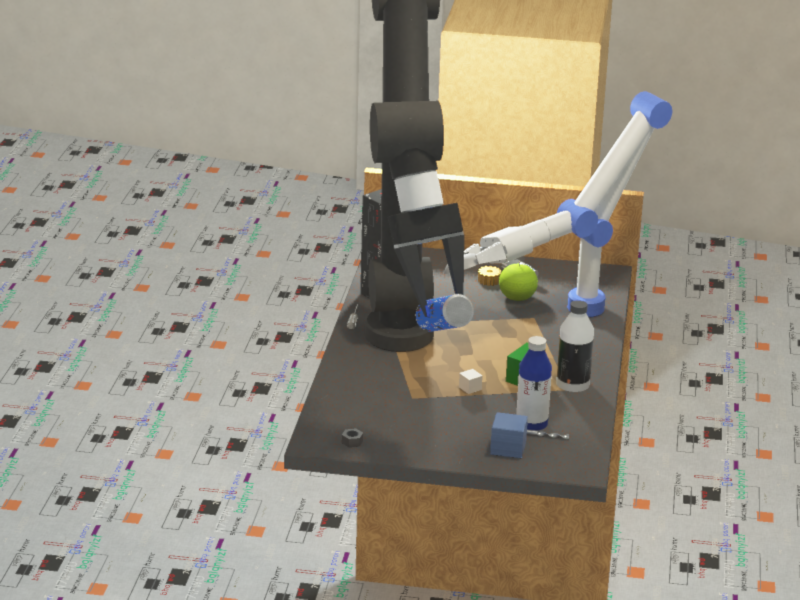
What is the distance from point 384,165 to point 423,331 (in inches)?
12.77

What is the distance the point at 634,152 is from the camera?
3804mm

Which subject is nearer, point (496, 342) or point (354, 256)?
point (496, 342)

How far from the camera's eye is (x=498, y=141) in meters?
4.82

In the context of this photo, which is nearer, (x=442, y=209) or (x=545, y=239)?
(x=442, y=209)

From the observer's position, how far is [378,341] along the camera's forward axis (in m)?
3.76

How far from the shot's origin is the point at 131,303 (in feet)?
18.89

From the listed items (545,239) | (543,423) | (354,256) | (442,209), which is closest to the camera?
(442,209)

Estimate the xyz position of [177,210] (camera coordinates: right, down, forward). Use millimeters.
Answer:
(-692, -279, 6335)

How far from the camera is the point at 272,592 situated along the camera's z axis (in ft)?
14.82

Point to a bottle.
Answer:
(575, 349)

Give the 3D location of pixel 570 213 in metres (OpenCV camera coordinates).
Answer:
(0.317, -0.161, 3.778)

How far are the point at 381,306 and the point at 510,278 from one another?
320 millimetres

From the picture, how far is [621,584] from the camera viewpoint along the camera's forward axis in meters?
4.58

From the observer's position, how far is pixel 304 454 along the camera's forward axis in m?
3.43

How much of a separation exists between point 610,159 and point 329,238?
2467 mm

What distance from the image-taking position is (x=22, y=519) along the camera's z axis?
15.586 feet

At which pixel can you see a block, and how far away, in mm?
[470,381], 3617 mm

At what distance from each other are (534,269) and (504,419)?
0.64 metres
